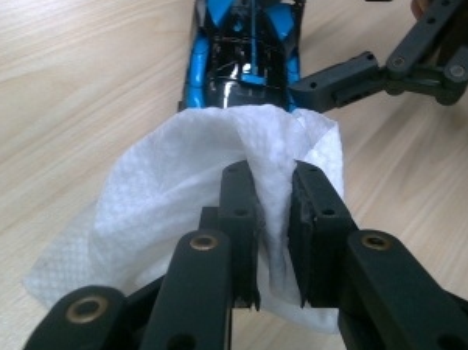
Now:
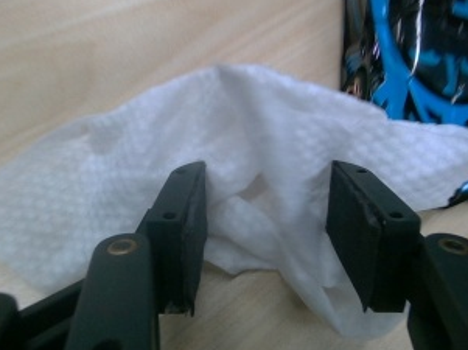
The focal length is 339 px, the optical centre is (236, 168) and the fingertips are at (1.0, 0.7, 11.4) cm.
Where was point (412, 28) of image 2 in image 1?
[220, 91]
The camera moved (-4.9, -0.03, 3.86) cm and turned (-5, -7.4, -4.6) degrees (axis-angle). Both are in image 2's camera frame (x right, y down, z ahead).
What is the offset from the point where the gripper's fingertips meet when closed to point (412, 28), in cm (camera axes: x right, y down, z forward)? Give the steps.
In image 1: (220, 91)
Lens distortion: small
Corrected for the turn = (220, 91) rotated by (5, 7.4, 4.6) degrees = (272, 60)
Shift in x = 272 - 412 = -140 px
Pixels from centre = 272 - 236 = 36 px
Depth = (focal length × move right - pixels from centre × move ahead) / shift = (339 × (-4.9) - 36 × 3.86) / (-140) = (-1661.1 - 138.96) / (-140) = -1800.06 / (-140) = 12.9 cm
Right of the camera = (x - centre x) × depth / focal length = (412 - 236) × 12.9 / 339 = 6.7 cm
Down from the camera = (y - centre y) × depth / focal length = (28 - 168) × 12.9 / 339 = -5.3 cm
Offset = (right, down, depth) - fingertips = (6.7, -5.3, 12.9) - (1.0, 0.7, 11.4) = (5.7, -6.0, 1.5) cm
Would closing now pinch that exact spot? no
